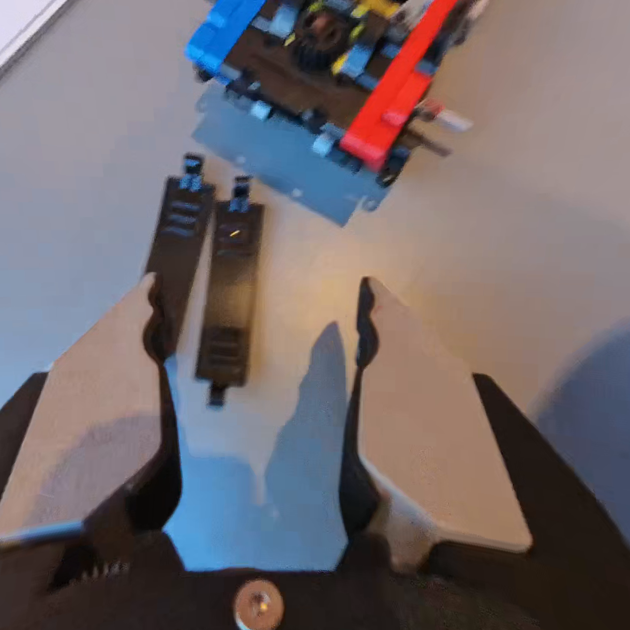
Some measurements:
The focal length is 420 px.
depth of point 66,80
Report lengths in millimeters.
About 200 mm from the camera.

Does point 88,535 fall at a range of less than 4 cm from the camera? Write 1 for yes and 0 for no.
0

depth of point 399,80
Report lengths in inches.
Roughly 6.5 in from the viewpoint.

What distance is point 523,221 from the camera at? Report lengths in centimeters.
I'd estimate 21.3 cm.

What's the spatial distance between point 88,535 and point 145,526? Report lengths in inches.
Somewhere around 0.5 in.

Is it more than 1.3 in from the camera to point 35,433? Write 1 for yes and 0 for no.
1

